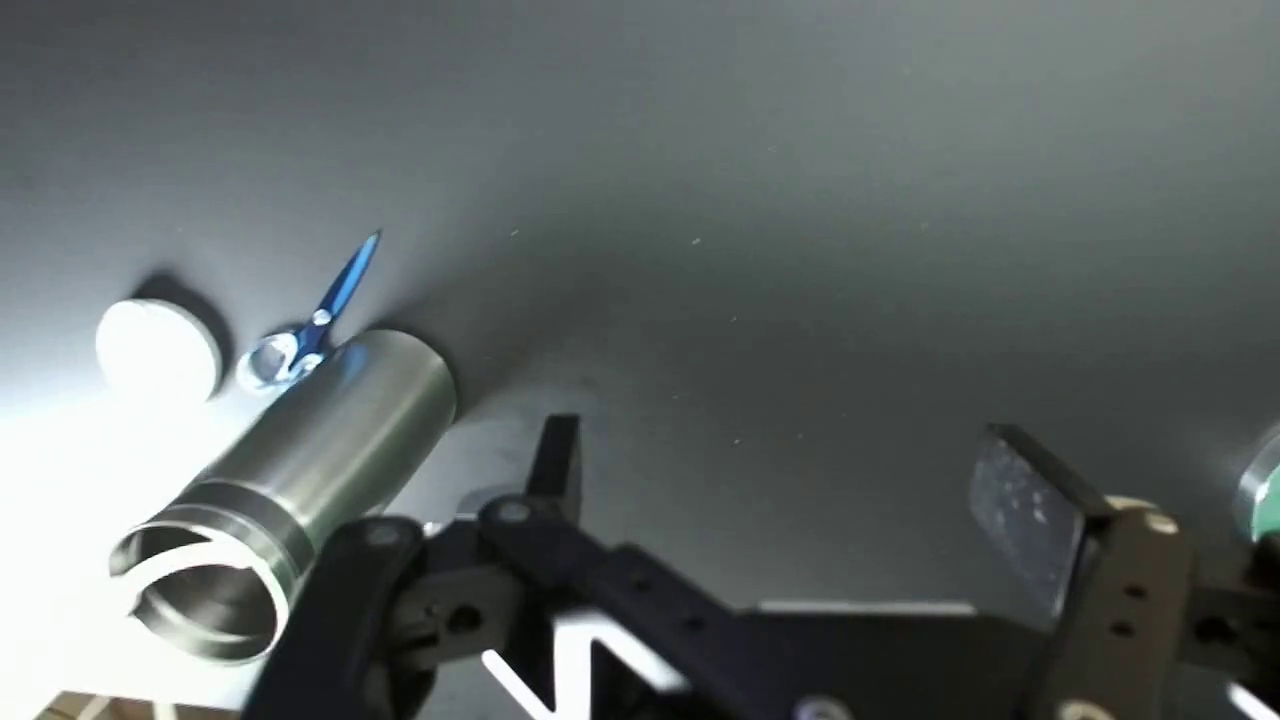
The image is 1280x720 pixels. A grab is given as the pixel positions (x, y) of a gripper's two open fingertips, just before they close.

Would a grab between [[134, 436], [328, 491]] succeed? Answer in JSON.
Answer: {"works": false, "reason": "misses"}

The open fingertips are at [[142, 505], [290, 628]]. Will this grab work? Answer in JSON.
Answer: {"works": true}

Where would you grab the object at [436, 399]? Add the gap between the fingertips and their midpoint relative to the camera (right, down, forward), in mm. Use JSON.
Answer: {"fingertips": [[153, 491], [301, 616]], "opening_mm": 89, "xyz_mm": [-195, 91, 347]}

